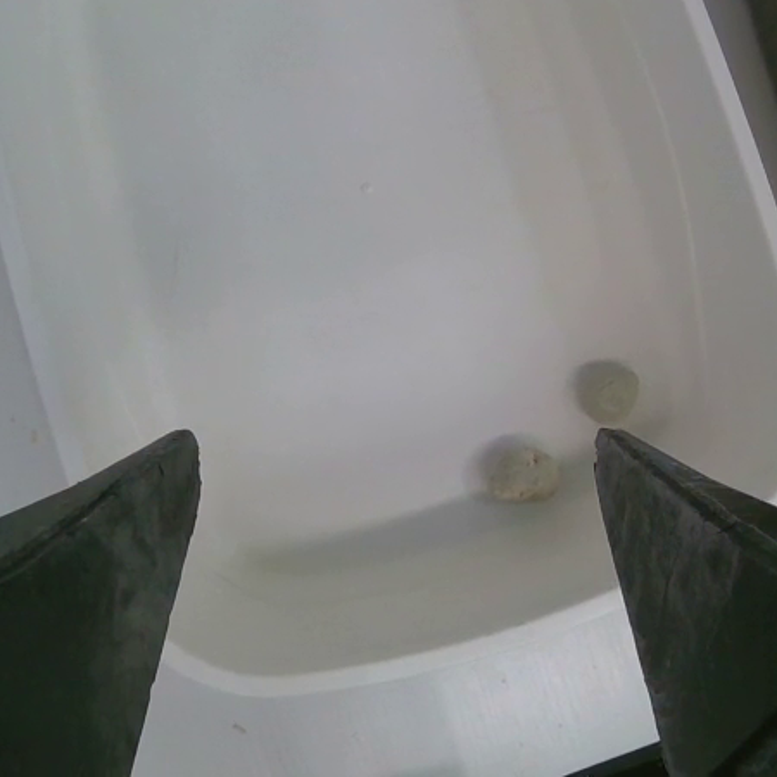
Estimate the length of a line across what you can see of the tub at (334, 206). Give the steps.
Real size ≈ 32.9 cm
Edges: (28, 348), (761, 166)
Size in the image = √((761 - 28)² + (348 - 166)²) = 755 px
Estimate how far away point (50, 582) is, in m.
0.087
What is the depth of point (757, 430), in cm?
31.5
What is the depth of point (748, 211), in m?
0.303
